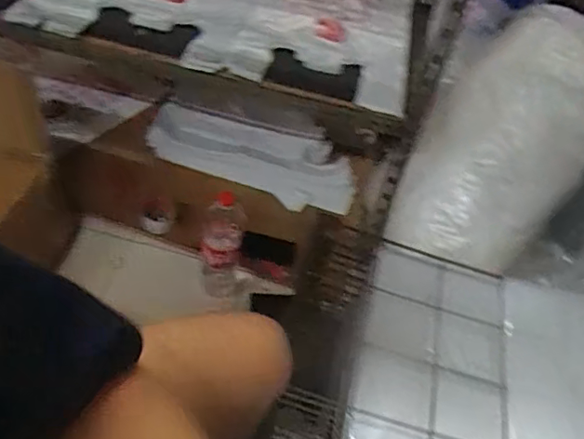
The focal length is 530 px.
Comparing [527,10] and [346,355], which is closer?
[346,355]

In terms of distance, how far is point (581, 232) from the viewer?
1.306 meters

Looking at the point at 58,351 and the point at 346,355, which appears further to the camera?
the point at 346,355

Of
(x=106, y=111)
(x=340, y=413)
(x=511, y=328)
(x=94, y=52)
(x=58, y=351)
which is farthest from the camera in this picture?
(x=106, y=111)

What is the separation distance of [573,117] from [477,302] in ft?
1.971

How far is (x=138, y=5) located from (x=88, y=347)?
0.876 metres

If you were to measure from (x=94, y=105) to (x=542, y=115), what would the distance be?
1161 mm

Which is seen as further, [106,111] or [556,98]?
[106,111]

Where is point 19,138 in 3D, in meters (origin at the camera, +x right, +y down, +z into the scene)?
(-0.558, -0.166, 1.085)

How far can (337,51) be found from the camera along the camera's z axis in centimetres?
114.4

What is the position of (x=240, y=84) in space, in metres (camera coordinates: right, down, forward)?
(-0.101, -0.265, 1.039)

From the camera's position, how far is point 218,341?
21.68 inches

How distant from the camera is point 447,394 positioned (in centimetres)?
73.8

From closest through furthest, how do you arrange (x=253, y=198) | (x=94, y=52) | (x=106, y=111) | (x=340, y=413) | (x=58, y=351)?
(x=58, y=351) < (x=340, y=413) < (x=94, y=52) < (x=253, y=198) < (x=106, y=111)

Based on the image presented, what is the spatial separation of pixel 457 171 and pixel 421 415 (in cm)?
61.9

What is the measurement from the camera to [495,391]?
75.7cm

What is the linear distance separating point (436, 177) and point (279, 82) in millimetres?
415

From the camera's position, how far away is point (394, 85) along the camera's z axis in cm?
122.7

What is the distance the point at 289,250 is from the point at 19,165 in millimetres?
633

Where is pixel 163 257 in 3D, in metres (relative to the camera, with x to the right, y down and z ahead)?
(-0.308, 0.090, 1.272)

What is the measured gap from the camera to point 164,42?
1074 millimetres

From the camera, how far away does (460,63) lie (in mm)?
1279

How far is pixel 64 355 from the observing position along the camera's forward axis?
387mm
